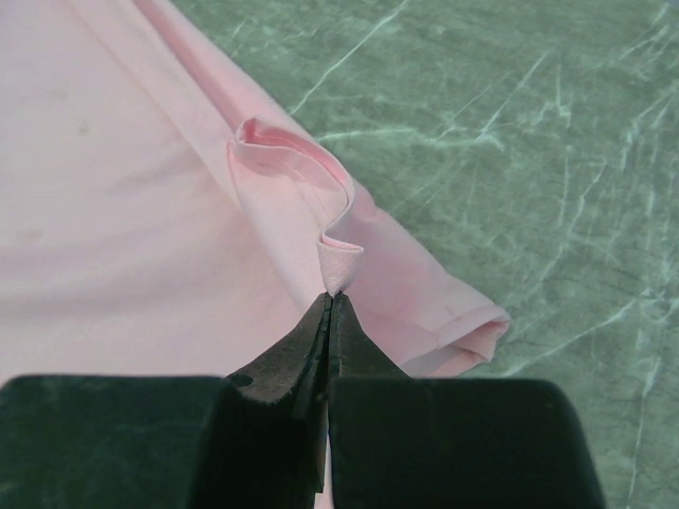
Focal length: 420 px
[request] How far is the point at (x=545, y=375) from me, looking through this camera?
[reply] 303 mm
[request] How far is the point at (x=70, y=301) from me, looking through this camera?
[reply] 279 mm
[request] How far is the point at (x=627, y=33) from me, looking through this camera?
[reply] 349 mm
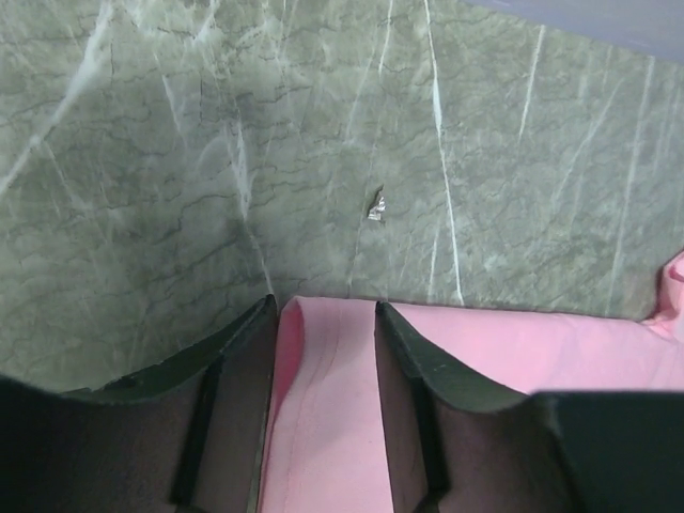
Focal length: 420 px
[request] How far is the point at (x=151, y=294) from me, looking through this camera?
[reply] 130 mm
[request] How far is the point at (x=366, y=247) from me, looking through this camera?
[reply] 176 mm
[request] How far is the point at (x=78, y=379) from me, looking through this camera?
[reply] 121 mm
